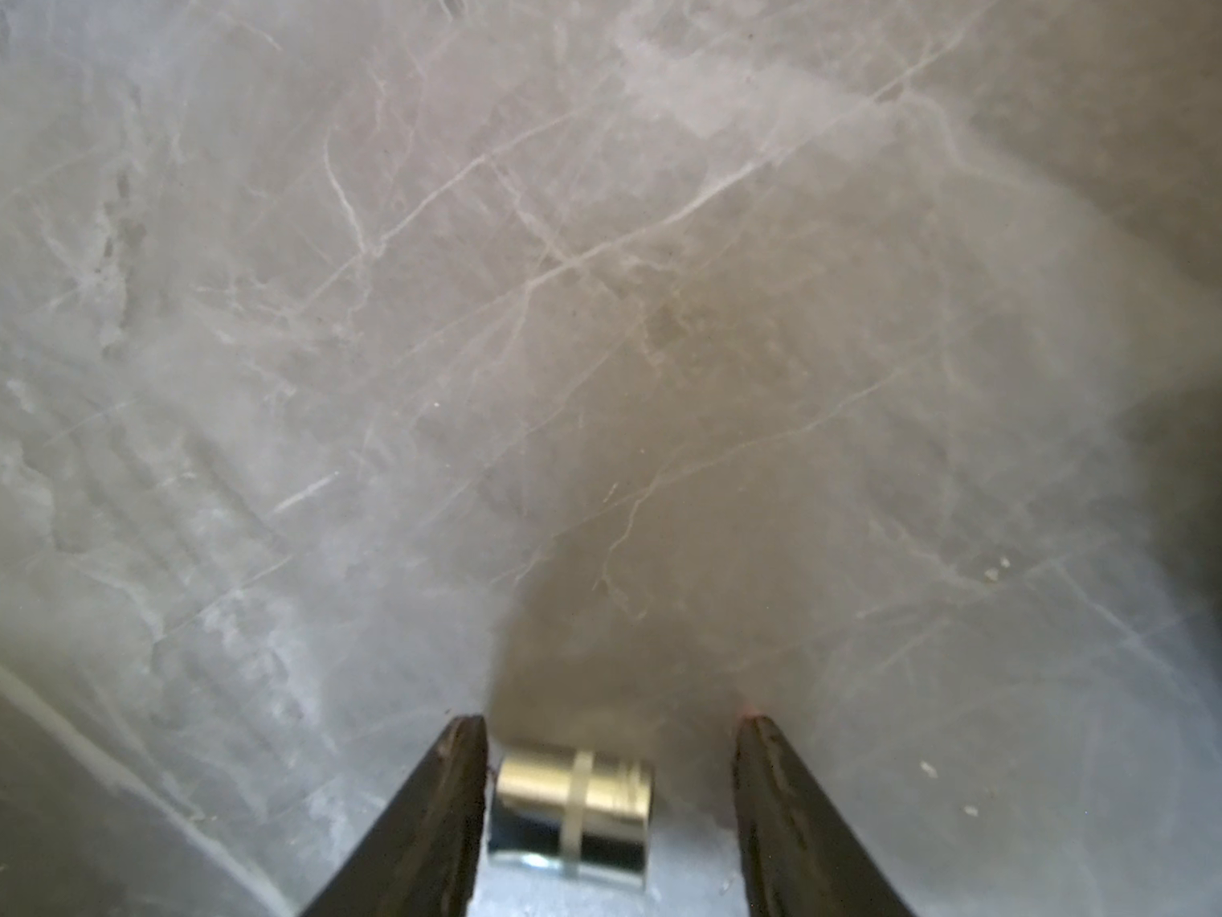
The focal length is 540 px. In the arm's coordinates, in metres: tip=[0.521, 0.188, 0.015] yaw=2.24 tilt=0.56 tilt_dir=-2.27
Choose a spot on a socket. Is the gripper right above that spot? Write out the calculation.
Socket: pixel (570, 804)
Going straight down, the gripper lands at: (600, 734)
Gap right in the picture ≈ -0.005 m
Gap up in the picture ≈ -0.008 m
Picture right, in the arm's axes = (cos(yaw), sin(yaw)) = (cos(2.24), sin(2.24)) = (-0.620, 0.784)
Picture up, in the arm's axes = (-sin(yaw), cos(yaw)) = (-0.784, -0.620)
Move = gap right · picture right + gap up · picture up = -0.005 · (-0.620, 0.784) + (-0.008) · (-0.784, -0.620) = (0.009, 0.001) m
New position = tip + move = (0.521, 0.188) + (0.009, 0.001) = (0.530, 0.189) m
Length of the move = √(0.009² + 0.001²) = 0.009 m
Lined up (within 0.02 m)? 0.009 < 0.02, so yes
